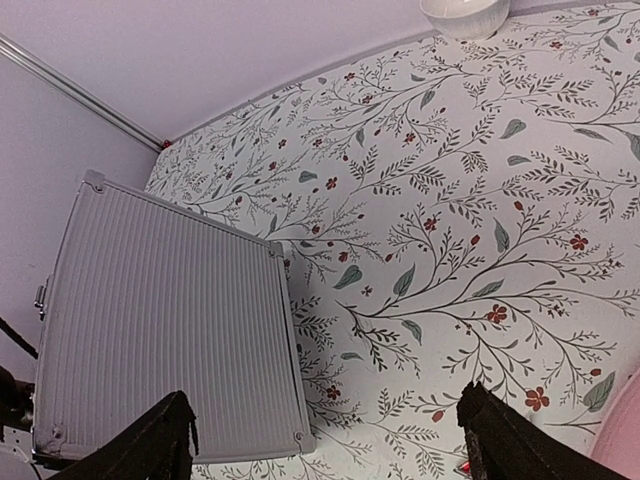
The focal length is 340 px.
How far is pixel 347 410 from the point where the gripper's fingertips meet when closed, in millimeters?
216

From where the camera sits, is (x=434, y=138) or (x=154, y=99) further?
(x=154, y=99)

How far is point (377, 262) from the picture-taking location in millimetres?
328

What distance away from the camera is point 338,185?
398 mm

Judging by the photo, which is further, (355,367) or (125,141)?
(125,141)

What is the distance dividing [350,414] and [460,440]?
10.2cm

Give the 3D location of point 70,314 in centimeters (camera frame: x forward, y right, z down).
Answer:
(16.9, -15.7, 4.7)

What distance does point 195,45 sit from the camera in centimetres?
53.9

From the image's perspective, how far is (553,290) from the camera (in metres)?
0.221

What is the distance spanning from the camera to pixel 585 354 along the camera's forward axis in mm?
188

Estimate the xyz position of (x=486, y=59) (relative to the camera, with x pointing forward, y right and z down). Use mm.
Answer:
(340, 199, -216)

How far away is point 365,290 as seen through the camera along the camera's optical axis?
0.322 m

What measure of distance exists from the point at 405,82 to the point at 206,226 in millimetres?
307

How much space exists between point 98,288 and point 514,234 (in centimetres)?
32.0

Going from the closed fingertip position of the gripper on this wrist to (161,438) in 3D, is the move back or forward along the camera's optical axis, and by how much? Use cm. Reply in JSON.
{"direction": "back", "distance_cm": 2.1}

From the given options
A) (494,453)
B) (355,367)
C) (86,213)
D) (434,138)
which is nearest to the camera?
(494,453)

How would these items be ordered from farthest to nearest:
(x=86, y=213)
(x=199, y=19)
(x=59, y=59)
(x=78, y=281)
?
(x=59, y=59)
(x=199, y=19)
(x=86, y=213)
(x=78, y=281)

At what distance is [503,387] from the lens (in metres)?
0.216

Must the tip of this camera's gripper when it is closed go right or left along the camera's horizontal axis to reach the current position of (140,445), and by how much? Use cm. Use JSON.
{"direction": "left", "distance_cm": 4.4}

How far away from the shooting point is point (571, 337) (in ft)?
0.654

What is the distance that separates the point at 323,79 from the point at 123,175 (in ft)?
2.050

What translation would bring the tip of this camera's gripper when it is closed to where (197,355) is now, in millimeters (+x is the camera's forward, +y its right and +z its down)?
(131, -91, 32)

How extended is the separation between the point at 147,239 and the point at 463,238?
0.859 feet

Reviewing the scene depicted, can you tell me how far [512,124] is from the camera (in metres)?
0.293

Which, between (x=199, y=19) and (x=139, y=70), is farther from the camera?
(x=139, y=70)

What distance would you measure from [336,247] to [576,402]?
0.272 metres

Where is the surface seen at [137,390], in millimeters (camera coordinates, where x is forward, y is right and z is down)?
(180, -117, 97)
